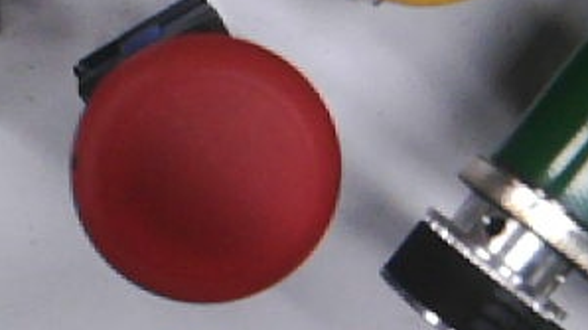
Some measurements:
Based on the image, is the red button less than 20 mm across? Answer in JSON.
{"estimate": false}
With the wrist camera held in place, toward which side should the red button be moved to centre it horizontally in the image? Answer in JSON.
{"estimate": "right"}
